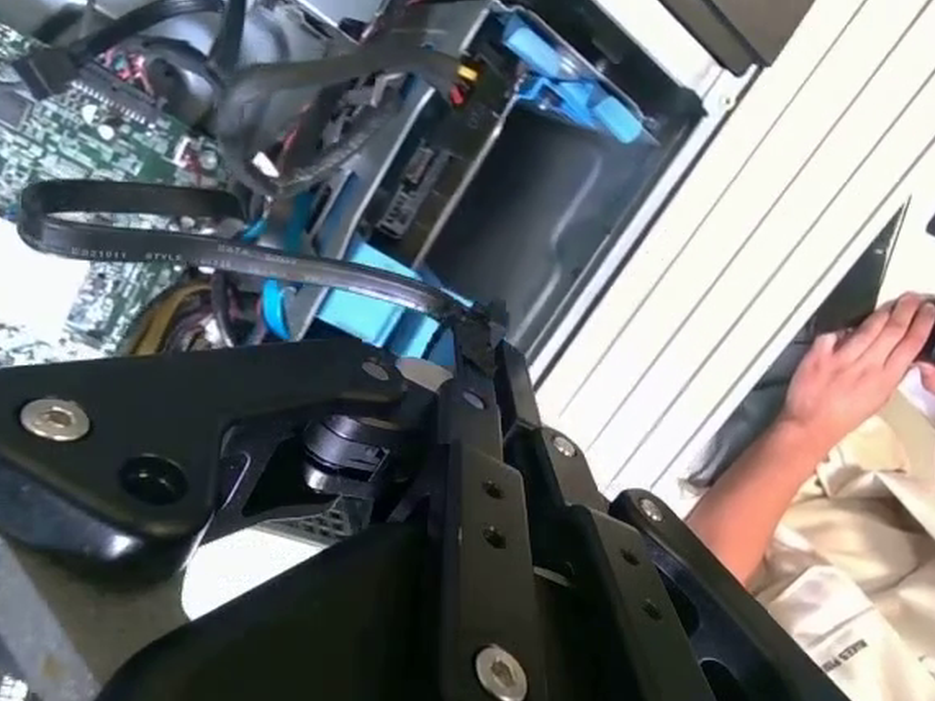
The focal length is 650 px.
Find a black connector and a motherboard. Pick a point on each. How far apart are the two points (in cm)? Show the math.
Black connector: at (48, 71), depth ≈ 23.4 cm
Motherboard: at (7, 305), depth ≈ 28.0 cm
Offset across the image ≈ 9.2 cm
Depth offset = 28.0 - 23.4 = 4.6 cm
Distance = √(offset across the image² + depth offset²) = √(9.2² + 4.6²) = 10.3 cm
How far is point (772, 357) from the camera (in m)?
0.47
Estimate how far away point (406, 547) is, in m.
0.09
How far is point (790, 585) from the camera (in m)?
0.61
